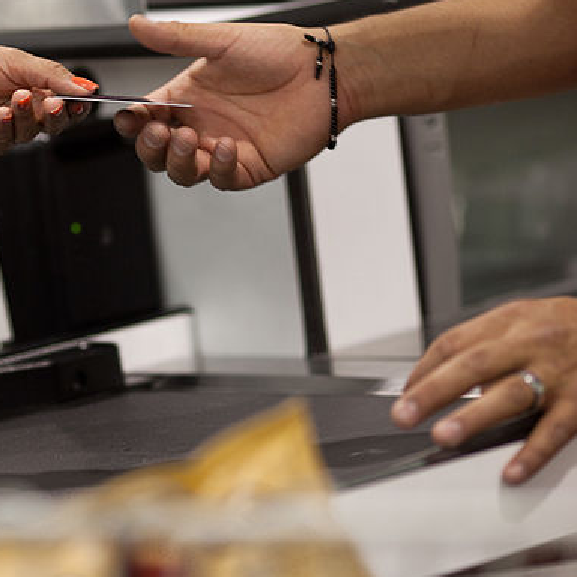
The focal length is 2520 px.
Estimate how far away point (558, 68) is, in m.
1.605
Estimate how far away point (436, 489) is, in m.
1.246
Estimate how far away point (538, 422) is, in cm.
125.6
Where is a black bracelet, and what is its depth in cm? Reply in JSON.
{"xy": [328, 53], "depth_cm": 162.8}
